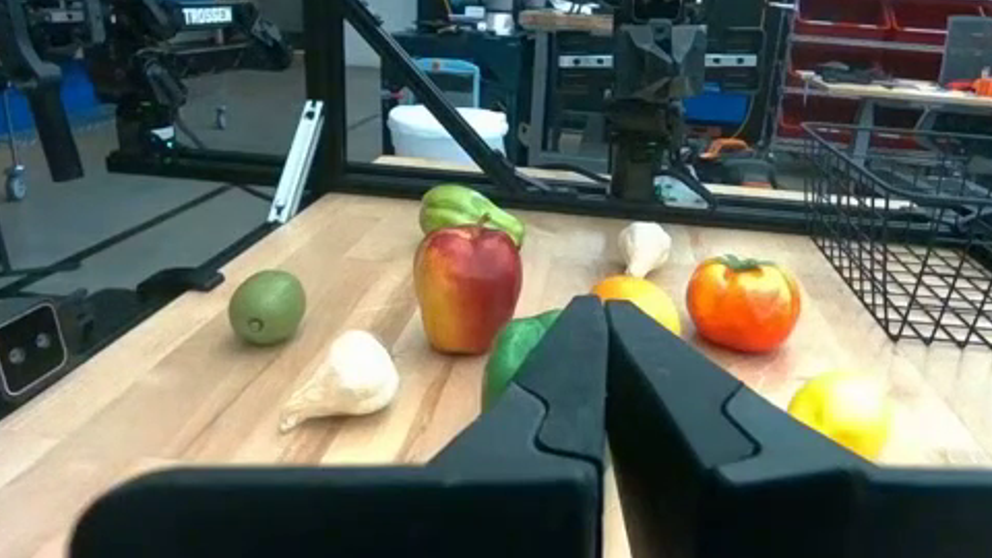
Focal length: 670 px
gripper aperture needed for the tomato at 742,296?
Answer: 0.079 m.
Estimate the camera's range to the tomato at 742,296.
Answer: 0.471 m.
